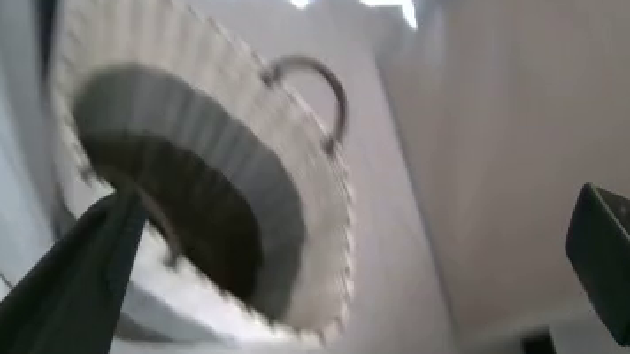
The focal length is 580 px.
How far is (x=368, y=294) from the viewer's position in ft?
4.485

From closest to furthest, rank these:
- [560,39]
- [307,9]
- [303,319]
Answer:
[303,319], [560,39], [307,9]

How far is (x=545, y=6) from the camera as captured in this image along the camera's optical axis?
4.244 ft

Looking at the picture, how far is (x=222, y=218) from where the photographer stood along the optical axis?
105.2 cm

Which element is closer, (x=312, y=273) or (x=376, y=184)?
(x=312, y=273)

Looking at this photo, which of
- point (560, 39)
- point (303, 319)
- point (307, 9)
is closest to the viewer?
point (303, 319)

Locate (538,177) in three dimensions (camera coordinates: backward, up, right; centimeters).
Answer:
(-128.0, -0.2, 49.7)

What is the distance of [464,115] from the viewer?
1.493 m

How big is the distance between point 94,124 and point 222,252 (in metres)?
0.308

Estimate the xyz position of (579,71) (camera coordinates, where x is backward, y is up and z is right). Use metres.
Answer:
(-1.207, 0.218, 0.549)

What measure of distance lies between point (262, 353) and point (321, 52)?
844 millimetres

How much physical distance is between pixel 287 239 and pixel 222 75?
29.1cm

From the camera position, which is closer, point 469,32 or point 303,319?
point 303,319

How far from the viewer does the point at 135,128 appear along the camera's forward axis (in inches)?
40.46

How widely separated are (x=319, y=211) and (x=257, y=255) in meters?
0.196

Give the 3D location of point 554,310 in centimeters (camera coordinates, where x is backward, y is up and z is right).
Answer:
(-119.6, -28.3, 50.6)

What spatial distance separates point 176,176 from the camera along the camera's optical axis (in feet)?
3.465

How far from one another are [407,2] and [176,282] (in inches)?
52.64

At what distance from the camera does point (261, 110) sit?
35.71 inches

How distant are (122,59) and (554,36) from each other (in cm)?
90.7

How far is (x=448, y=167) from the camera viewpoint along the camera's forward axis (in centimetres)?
152.4

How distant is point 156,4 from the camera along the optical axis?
83.0 cm

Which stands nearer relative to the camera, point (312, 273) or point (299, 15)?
point (312, 273)
